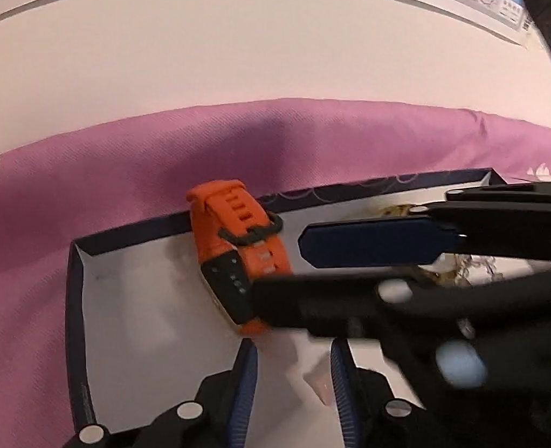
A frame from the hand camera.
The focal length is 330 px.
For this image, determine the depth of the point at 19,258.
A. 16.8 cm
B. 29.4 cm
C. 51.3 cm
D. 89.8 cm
A. 16.8 cm
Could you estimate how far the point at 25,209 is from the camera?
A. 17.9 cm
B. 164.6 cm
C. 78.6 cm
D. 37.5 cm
A. 17.9 cm
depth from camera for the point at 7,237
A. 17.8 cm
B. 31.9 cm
A. 17.8 cm
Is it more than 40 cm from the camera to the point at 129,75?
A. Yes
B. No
B. No
